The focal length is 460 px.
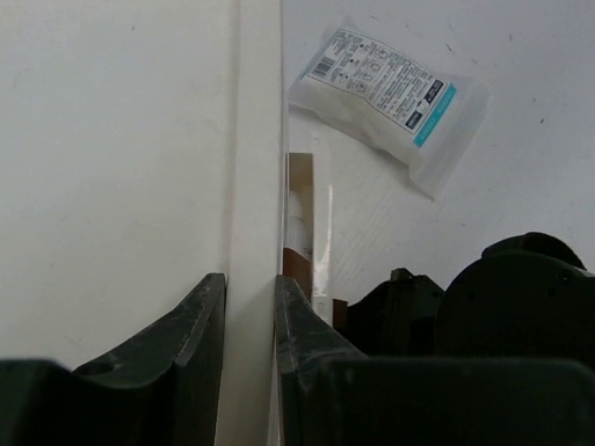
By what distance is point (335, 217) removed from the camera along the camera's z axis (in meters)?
0.41

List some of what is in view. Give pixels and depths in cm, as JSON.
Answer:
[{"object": "table", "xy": [554, 48], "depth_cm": 45.3}, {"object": "packet", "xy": [386, 97], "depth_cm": 38.7}, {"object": "box", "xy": [80, 128], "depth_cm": 16.3}]

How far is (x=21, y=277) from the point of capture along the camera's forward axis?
148mm

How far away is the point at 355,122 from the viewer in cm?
41.4

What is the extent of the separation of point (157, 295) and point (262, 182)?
0.05m

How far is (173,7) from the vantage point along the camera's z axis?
176 mm

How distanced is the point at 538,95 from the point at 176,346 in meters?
0.46

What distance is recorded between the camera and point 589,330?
0.444 feet

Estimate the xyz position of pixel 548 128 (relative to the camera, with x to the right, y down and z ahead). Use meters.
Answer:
(0.228, -0.087, 0.431)

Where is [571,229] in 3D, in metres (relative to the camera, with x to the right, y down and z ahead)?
(0.235, 0.006, 0.405)

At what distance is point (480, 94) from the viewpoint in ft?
1.40

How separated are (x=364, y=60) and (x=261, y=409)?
0.34 meters

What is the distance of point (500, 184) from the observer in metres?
0.42

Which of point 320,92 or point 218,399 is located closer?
point 218,399

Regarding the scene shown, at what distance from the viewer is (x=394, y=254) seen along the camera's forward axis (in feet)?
1.31

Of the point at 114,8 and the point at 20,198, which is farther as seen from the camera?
the point at 114,8

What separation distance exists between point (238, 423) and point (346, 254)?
278mm
